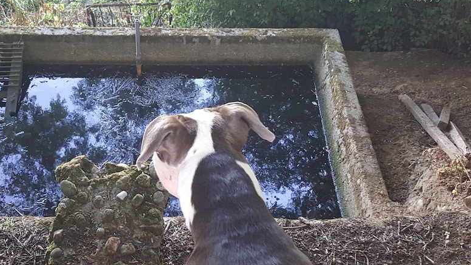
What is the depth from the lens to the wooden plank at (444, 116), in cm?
468.4
